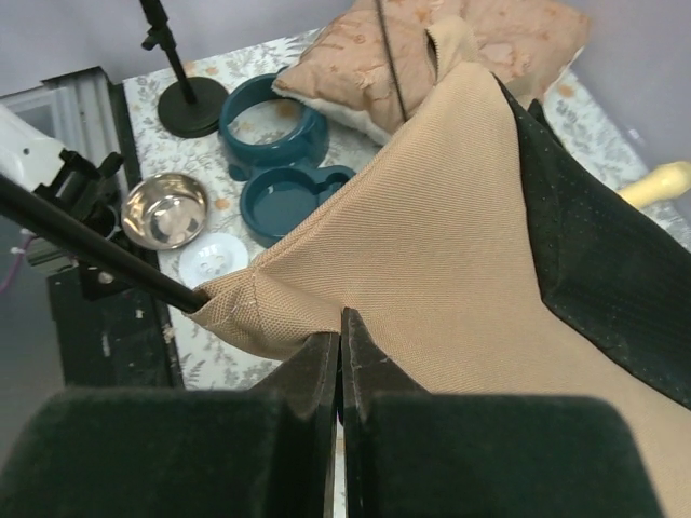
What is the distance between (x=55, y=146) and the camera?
1.418ft

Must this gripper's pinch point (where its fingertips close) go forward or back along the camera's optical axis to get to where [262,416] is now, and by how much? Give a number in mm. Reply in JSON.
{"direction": "back", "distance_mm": 116}

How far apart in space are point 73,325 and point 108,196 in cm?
18.5

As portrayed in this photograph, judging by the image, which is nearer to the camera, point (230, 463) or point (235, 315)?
point (230, 463)

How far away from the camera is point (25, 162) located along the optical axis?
408mm

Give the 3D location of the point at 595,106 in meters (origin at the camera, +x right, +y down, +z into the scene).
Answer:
(0.395, -0.249, 0.664)

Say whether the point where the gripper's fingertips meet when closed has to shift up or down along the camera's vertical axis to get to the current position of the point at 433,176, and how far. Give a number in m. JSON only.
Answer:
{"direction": "up", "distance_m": 0.052}

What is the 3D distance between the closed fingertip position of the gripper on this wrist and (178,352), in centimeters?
42.9

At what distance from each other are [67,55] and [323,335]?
780 millimetres

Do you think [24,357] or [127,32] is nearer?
[24,357]

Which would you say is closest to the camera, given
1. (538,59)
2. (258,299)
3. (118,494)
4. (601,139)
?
(118,494)

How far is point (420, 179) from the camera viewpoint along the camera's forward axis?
15.3cm

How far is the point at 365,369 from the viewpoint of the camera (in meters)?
0.091

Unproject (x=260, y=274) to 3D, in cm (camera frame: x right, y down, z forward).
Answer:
(-2.4, 0.3, 12.2)

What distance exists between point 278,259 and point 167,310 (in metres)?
0.471

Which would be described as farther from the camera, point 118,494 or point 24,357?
point 24,357

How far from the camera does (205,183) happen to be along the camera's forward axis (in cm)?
61.1

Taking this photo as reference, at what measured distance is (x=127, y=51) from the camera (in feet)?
2.256

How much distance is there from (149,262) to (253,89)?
0.292 meters

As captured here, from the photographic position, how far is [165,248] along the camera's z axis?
1.807 ft

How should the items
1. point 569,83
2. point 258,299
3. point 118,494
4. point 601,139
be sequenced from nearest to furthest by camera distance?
1. point 118,494
2. point 258,299
3. point 601,139
4. point 569,83

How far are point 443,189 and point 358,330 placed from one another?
0.237 feet

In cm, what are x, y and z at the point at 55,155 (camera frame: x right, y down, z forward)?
(-30.0, -11.1, 43.3)

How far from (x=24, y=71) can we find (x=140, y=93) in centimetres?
17.7

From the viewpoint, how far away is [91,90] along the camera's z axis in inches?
27.09

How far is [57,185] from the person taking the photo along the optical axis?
43.9cm

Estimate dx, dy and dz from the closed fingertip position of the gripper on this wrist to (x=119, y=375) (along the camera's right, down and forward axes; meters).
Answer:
(-0.271, 0.115, 0.357)
